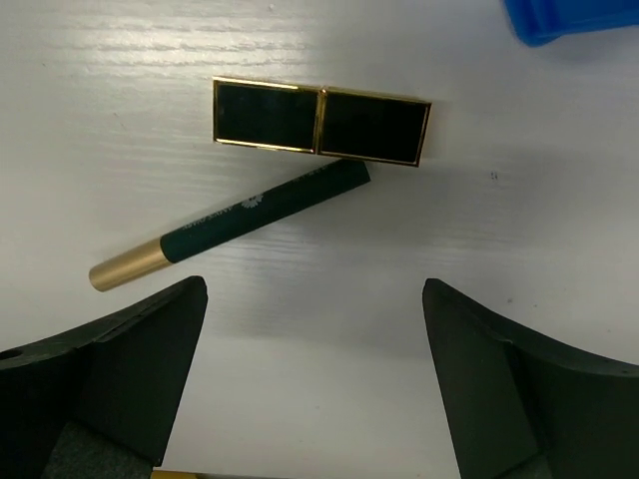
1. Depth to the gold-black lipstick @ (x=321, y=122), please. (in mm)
~134 mm
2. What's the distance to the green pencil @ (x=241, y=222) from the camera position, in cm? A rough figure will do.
~16 cm
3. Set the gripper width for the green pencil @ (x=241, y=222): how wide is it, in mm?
~13 mm
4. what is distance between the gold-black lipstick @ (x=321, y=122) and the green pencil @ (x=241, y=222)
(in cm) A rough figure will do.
~5 cm
